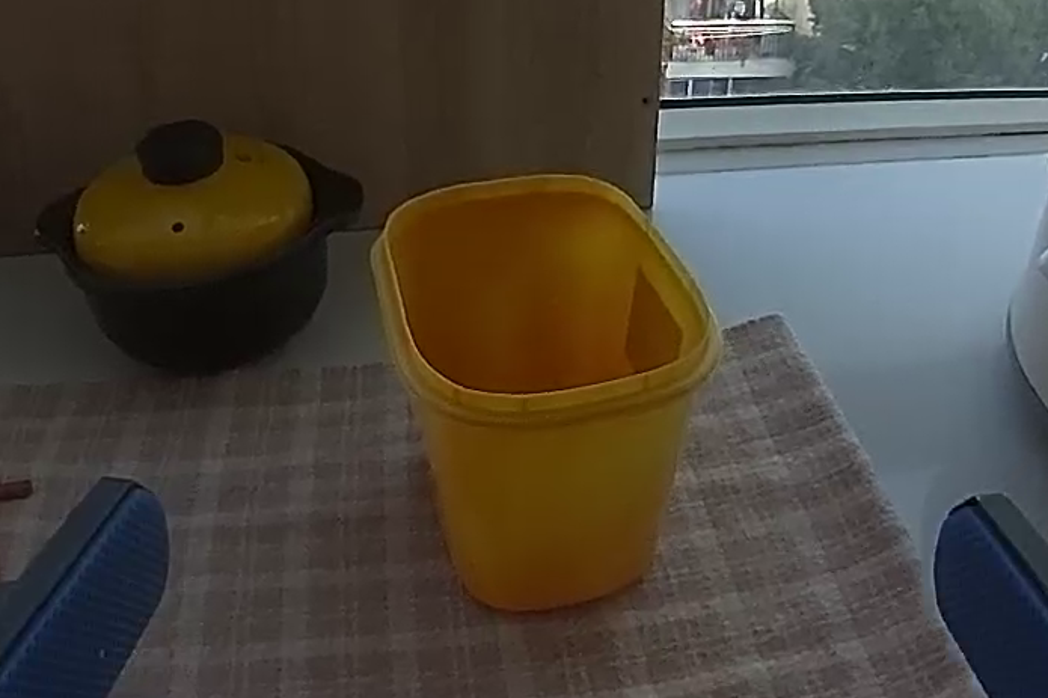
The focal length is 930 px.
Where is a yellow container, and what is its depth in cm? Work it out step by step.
Location: (555, 342)
Edge pixels: (507, 180), (626, 585)
Size in pixels = √((626 - 507)² + (585 - 180)²) = 422 px
True size ≈ 18.7 cm
Depth = focal length × true size / size in pixels = 930 × 18.7 / 422 = 41.2 cm
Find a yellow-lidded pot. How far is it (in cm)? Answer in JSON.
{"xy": [204, 199], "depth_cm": 48.5}
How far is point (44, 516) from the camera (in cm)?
40.8
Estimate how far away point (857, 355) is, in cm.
53.5
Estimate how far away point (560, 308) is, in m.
0.443
